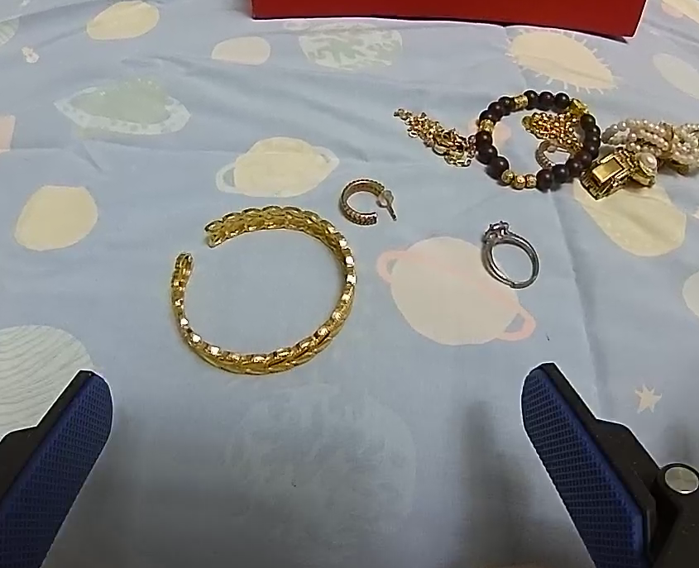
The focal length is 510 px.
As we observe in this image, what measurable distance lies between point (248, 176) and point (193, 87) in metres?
0.067

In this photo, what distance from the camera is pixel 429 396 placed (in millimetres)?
144

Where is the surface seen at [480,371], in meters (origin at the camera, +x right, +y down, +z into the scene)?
(0.039, 0.027, 0.149)

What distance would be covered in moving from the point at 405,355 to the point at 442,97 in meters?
0.129

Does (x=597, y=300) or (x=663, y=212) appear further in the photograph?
(x=663, y=212)

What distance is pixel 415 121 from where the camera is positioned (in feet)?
0.686

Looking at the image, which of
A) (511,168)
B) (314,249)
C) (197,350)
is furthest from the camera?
(511,168)

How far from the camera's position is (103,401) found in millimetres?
111

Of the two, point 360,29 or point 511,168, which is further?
point 360,29

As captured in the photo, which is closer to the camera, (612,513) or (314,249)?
(612,513)

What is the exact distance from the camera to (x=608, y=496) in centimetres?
7.5

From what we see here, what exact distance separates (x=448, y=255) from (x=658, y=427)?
93 mm

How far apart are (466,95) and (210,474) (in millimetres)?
190

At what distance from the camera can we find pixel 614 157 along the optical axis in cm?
19.2

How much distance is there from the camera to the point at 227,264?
16.5 centimetres

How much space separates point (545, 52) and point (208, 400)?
0.245 metres

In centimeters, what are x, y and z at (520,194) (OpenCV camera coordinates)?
(6.7, -3.4, 18.9)

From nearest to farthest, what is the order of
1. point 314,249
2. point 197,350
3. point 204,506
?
point 204,506 < point 197,350 < point 314,249

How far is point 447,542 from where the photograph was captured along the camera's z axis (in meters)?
0.121

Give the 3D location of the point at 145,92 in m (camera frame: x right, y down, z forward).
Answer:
(-0.095, -0.089, 0.214)

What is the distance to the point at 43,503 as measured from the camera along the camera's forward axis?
7.6 centimetres

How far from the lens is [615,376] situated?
149mm

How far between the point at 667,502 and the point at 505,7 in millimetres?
269
